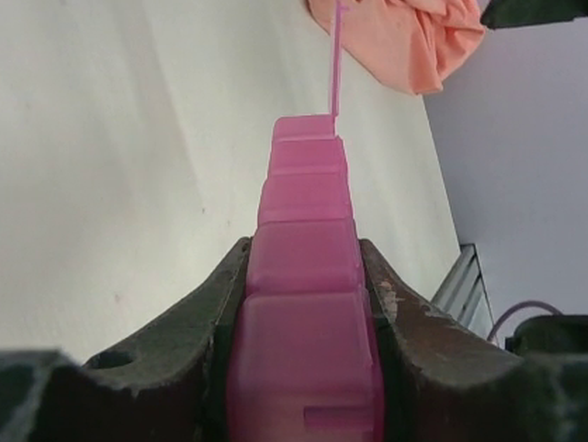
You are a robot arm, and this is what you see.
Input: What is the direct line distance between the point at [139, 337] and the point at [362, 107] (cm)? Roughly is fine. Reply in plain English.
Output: The point at [139, 337] and the point at [362, 107] are 43 cm apart.
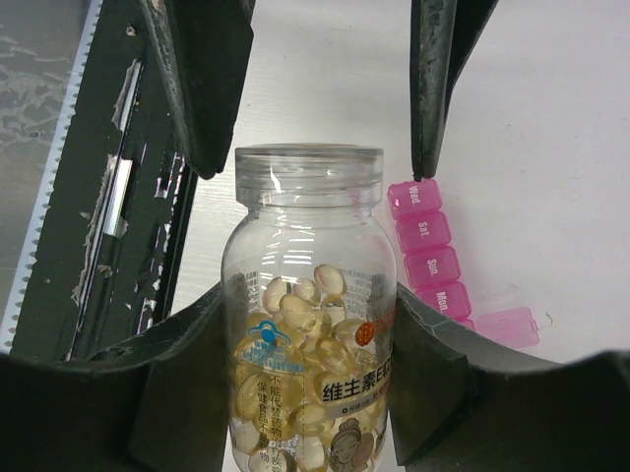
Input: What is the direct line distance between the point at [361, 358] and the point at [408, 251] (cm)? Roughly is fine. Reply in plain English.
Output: The point at [361, 358] and the point at [408, 251] are 21 cm apart.
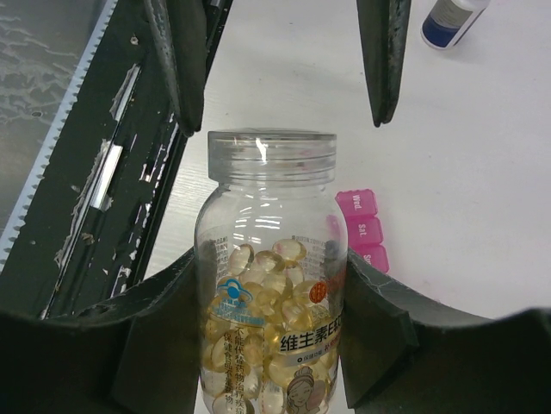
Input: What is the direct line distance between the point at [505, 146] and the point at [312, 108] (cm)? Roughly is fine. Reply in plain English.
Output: The point at [505, 146] and the point at [312, 108] are 23 cm apart.
